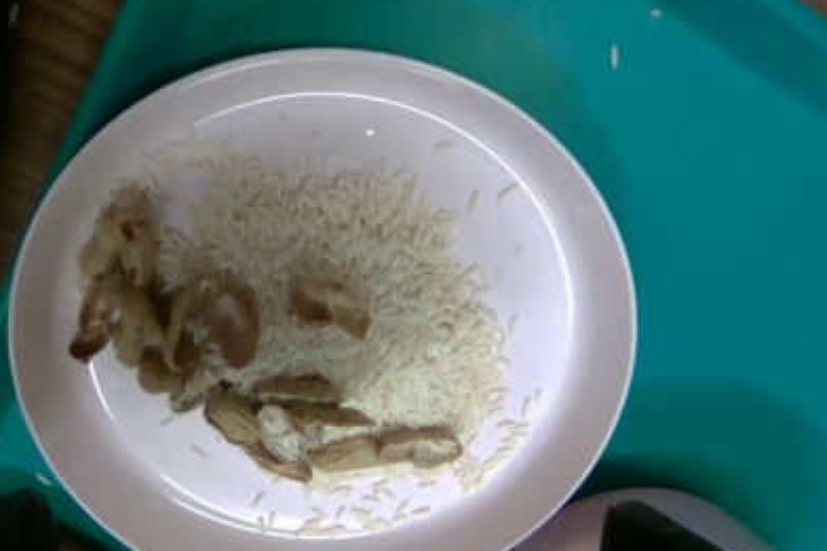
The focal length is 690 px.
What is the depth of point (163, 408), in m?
0.227
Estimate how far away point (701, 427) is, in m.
0.240
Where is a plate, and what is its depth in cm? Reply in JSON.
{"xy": [321, 110], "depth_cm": 19.1}
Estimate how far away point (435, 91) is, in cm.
18.3
